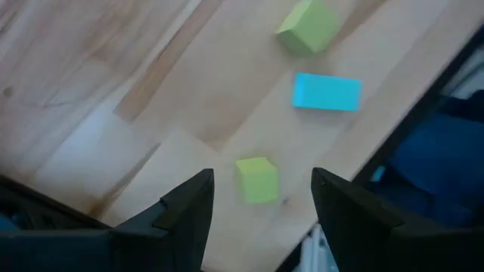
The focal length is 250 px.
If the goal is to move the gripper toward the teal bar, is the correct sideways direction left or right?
right

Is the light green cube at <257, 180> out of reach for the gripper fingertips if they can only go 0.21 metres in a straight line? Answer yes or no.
no

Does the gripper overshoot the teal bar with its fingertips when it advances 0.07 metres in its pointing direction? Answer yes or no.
no

